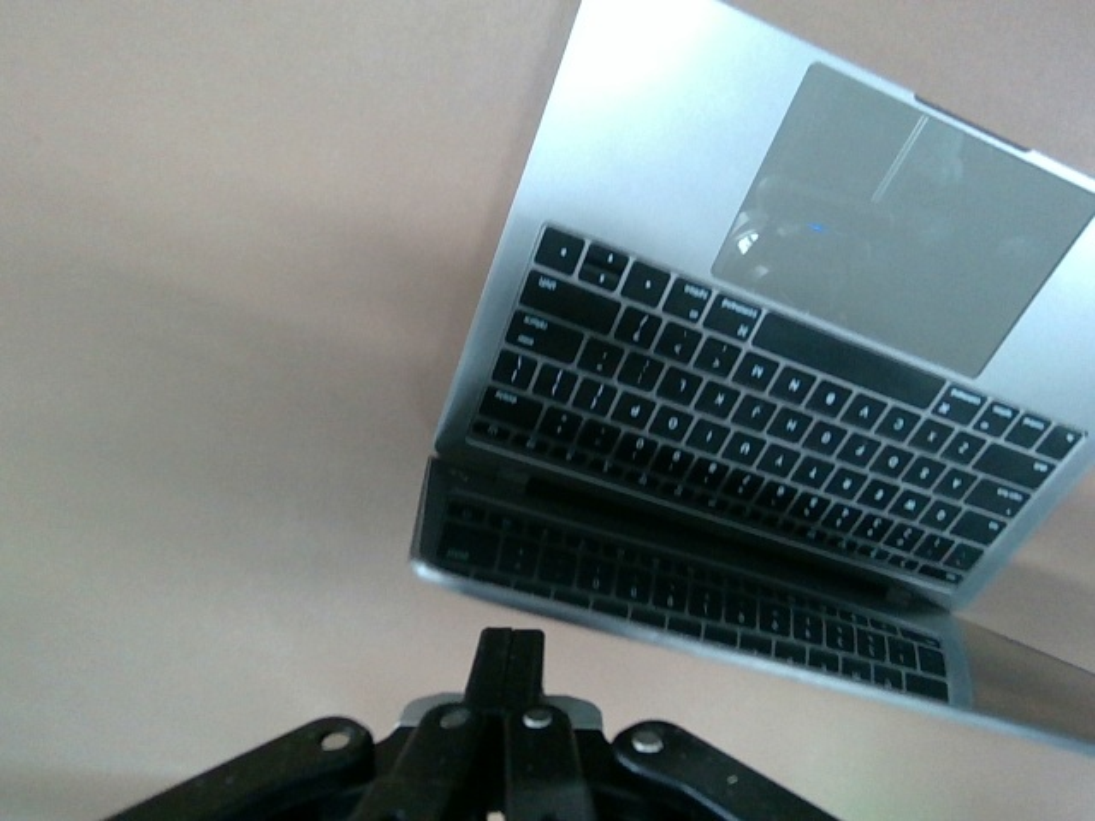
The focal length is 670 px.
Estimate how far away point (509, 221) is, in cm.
26.3
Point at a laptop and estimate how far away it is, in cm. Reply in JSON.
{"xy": [765, 409], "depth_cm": 30.2}
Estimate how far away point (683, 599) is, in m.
0.294
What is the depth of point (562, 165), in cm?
25.3
